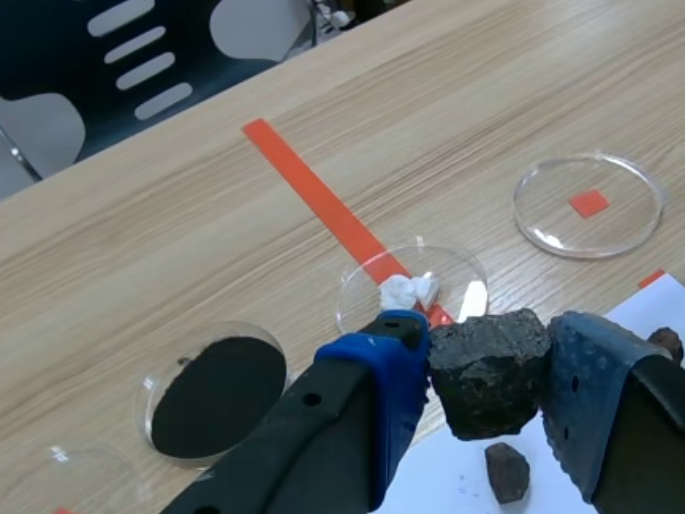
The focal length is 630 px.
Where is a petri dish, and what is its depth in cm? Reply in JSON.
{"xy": [589, 204], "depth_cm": 39.9}
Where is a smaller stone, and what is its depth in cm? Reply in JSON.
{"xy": [508, 465], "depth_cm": 28.4}
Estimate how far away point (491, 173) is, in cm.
43.0
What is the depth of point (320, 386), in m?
0.105
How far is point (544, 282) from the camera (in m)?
0.367
